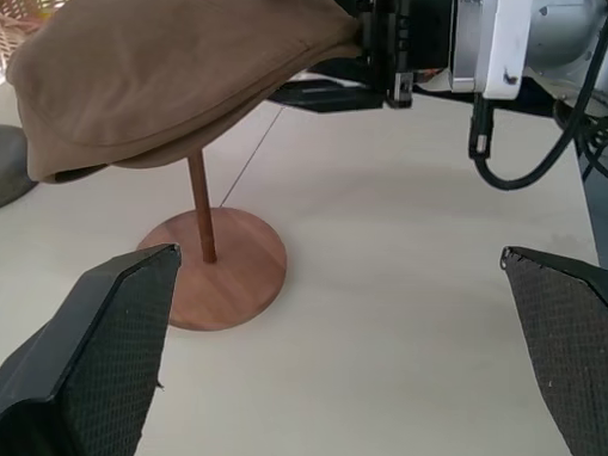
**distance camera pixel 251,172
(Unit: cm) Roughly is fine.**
Measured from the camera, pixel 251,172 is 52 cm away.

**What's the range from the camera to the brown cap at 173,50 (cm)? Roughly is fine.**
In this image, the depth of the brown cap at 173,50 is roughly 24 cm.

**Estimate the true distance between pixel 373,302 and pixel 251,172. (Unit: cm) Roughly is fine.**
The distance of pixel 373,302 from pixel 251,172 is about 20 cm.

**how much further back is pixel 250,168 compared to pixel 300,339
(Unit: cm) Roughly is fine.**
Pixel 250,168 is more remote from the camera than pixel 300,339 by 14 cm.

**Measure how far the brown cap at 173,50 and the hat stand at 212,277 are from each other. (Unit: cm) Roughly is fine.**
From the brown cap at 173,50 to the hat stand at 212,277 it is 21 cm.

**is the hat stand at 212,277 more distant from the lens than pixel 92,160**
yes

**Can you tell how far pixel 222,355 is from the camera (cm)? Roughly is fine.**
Seen from the camera, pixel 222,355 lies at a depth of 36 cm.

